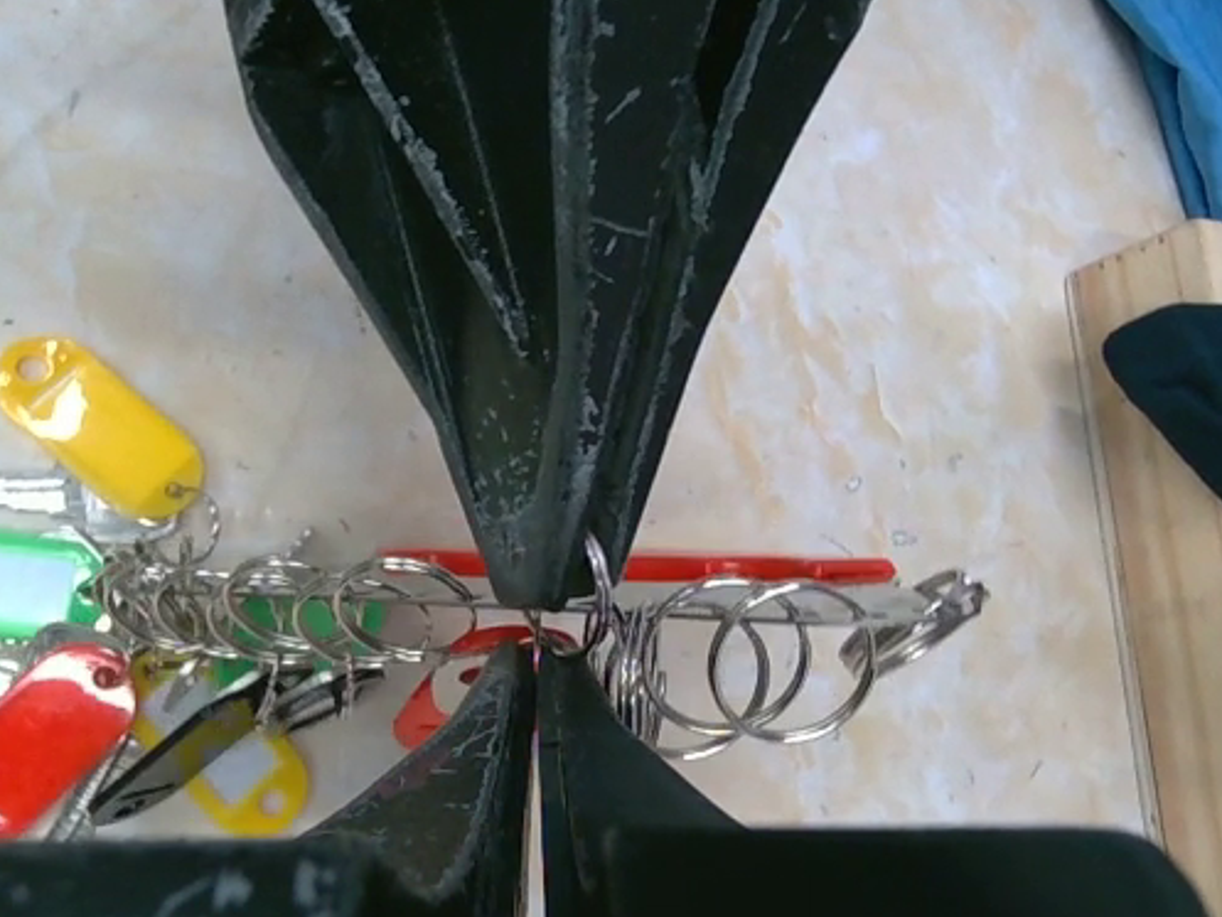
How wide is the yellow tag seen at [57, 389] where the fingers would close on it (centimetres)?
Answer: Roughly 2.1 cm
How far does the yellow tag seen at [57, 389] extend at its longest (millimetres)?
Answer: Roughly 49 mm
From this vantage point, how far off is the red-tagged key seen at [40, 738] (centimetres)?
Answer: Roughly 18.4 cm
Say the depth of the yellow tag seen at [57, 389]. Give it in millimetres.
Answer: Roughly 205 mm
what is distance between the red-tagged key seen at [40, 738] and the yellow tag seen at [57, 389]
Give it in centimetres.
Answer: Roughly 7.4 cm
